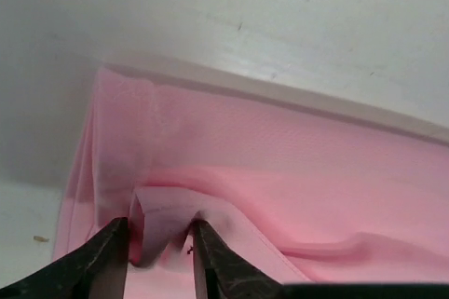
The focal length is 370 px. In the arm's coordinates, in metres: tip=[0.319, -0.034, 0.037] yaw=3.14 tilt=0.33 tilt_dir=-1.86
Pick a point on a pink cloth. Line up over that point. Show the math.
Pink cloth: pixel (317, 197)
Going straight down, the gripper lands at: (158, 211)
Error right in the picture ≈ 0.072 m
Error up in the picture ≈ 0.001 m
Picture right, in the arm's axes = (cos(yaw), sin(yaw)) = (cos(3.14), sin(3.14)) = (-1.000, 0.002)
Picture up, in the arm's axes = (-sin(yaw), cos(yaw)) = (-0.002, -1.000)
Move = error right * picture right + error up * picture up = 0.072 * (-1.000, 0.002) + 0.001 * (-0.002, -1.000) = (-0.072, -0.001) m
Goal = tip + move = (0.319, -0.034) + (-0.072, -0.001) = (0.247, -0.035) m
Distance to move = sqrt((-0.072)^2 + (-0.001)^2) = 0.072 m
Lined up before moving (within 0.02 m)? 0.072 >= 0.02, so no
